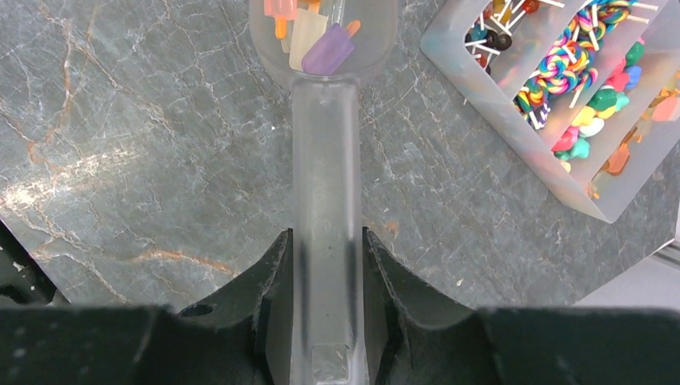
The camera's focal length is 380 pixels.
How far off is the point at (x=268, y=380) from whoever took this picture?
2.8 in from the camera.

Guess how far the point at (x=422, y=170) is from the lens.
Roughly 14.0 in from the viewpoint.

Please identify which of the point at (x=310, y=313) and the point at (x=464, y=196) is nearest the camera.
Closer: the point at (x=310, y=313)

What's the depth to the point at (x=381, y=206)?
13.9 in, roughly.

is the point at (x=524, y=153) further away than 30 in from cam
No

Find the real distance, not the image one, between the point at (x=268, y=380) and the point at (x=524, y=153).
Around 14.5 in.

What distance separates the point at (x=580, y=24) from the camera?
Somewhere near 12.9 in.

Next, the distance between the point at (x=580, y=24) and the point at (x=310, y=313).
Straight line: 13.9 in.

